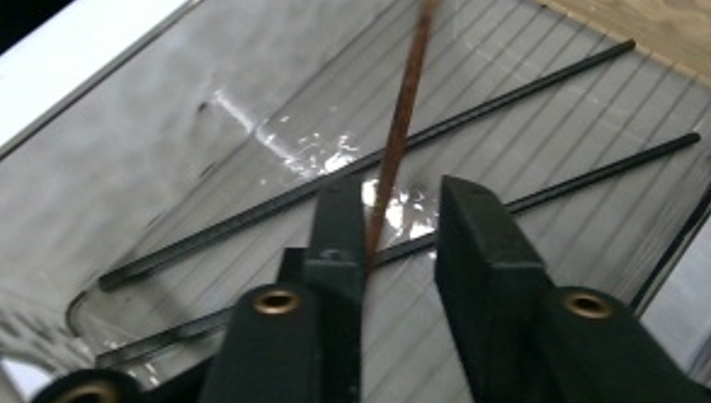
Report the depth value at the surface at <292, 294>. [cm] It's 7.2 centimetres away.
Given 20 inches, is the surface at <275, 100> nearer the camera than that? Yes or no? yes
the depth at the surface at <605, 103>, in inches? Looks like 8.4 inches.
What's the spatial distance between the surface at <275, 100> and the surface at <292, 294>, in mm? My estimate is 169 millimetres.
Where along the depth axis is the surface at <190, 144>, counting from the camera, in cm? Depth: 20.5 centimetres.
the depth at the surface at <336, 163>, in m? 0.217 metres.
